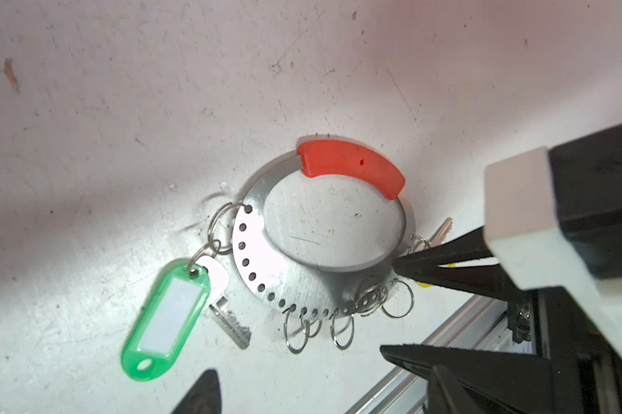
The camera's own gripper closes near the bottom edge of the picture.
[request] How much must you move, and which ways, to put your fingers on the red curved segment at [330, 157] in inches?
[reply] 0.3 inches right, 0.5 inches up and 4.7 inches forward.
[request] Guess how far the green tag is from the lens. I need it in inches.
[reply] 6.1 inches from the camera.
[request] need to line the fingers up with the green tag, which way, left or right?
[reply] The answer is left.
